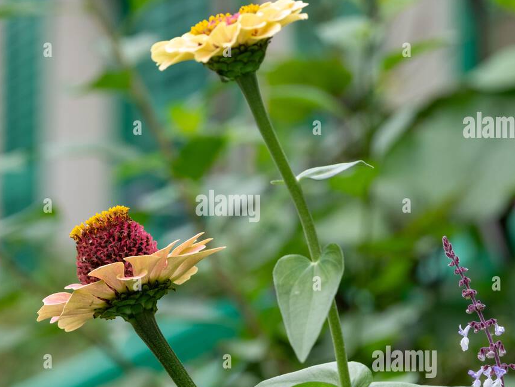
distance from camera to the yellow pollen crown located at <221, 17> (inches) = 20
